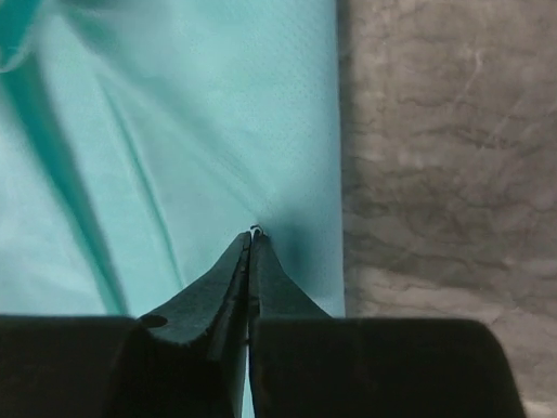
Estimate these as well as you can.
How far does the spot at 184,120 lie from the point of view of this shot (meters)?
0.134

Based on this photo, what's the distance between the spot at 352,152 and the spot at 320,127 (meters)?
0.012

The spot at 377,208 is how far from the spot at 551,344 (meters)?
0.070

